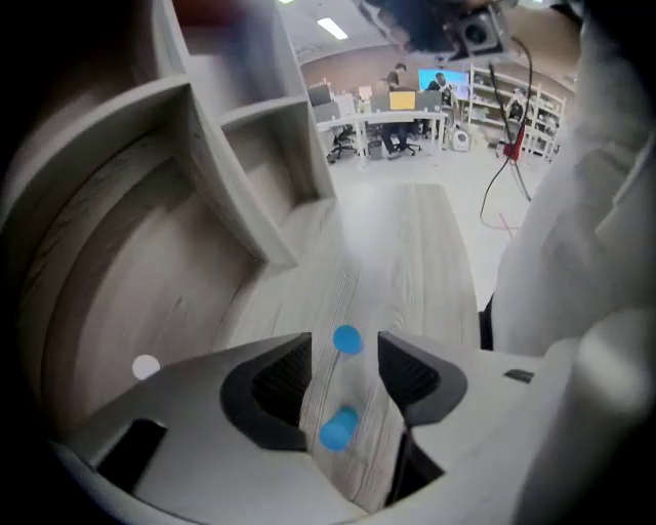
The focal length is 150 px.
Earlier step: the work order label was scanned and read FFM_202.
Let me know the depth of the surface at [453, 179]. Answer in inches. It's roughly 59.1 in from the lens.
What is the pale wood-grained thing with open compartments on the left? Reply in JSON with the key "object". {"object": "shelf unit"}
Does the camera see the surface at [208, 267] from a shorter distance than the surface at [357, 356]? (Y/N) N
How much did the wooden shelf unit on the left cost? Can't tell from the photo.
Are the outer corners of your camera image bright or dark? Dark.
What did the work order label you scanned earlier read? FFM_202
